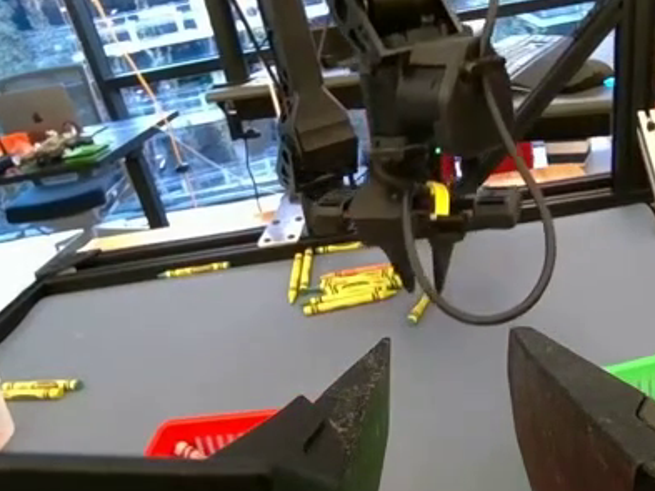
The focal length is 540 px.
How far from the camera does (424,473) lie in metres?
0.333

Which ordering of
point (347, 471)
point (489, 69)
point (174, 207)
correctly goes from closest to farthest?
point (347, 471)
point (489, 69)
point (174, 207)

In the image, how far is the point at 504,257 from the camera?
0.553 m

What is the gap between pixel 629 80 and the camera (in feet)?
1.760

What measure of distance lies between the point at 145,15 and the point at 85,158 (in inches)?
66.90

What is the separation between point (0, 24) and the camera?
10.751 feet

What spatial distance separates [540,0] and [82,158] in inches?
105.31

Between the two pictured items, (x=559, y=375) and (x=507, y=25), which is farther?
(x=507, y=25)

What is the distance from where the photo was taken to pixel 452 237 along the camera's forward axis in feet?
1.454

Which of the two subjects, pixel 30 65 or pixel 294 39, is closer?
pixel 294 39

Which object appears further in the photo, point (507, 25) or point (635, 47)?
point (507, 25)

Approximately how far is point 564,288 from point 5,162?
2.021 meters

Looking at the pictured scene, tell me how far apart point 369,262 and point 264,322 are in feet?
0.452

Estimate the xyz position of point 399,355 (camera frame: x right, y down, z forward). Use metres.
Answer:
(0.061, 0.092, 0.446)

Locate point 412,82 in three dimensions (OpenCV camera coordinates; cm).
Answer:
(6.0, -11.4, 37.5)

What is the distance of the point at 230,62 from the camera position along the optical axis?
3.568ft

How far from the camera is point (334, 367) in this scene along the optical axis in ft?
1.480

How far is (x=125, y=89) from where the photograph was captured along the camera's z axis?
344.7cm

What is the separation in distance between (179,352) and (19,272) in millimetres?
3160

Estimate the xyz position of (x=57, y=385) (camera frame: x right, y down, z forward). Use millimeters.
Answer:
(-239, 125, 504)

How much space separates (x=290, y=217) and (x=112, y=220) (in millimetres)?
2609

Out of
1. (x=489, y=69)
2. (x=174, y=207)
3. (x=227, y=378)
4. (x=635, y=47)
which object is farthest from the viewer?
(x=174, y=207)

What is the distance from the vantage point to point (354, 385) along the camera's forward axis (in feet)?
0.258
